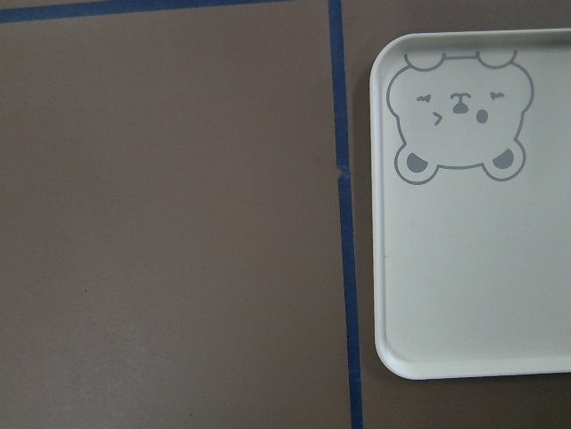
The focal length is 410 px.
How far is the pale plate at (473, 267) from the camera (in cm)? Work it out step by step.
Real span ≈ 27.0 cm
Edges: (469, 32), (476, 376)
Span in the image = √((476 - 469)² + (376 - 32)²) = 344 px
Distance = focal length × real span / span in the image = 410 × 27.0 / 344 = 32.2 cm
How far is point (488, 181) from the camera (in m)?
0.326
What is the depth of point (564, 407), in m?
0.347
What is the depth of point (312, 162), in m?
0.327
